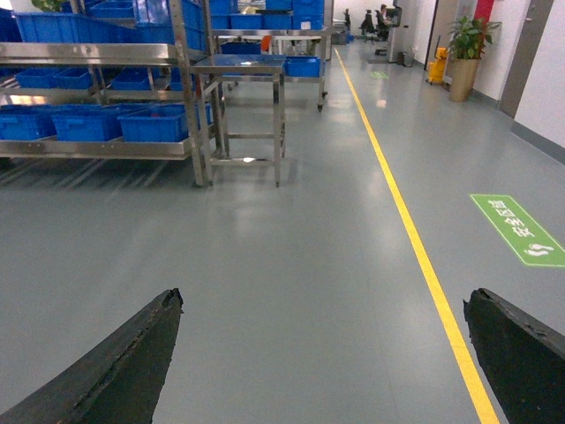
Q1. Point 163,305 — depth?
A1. About 3.5 inches

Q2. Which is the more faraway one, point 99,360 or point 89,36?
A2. Point 89,36

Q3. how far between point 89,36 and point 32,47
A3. About 11.5 inches

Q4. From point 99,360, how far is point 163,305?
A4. About 0.8 inches

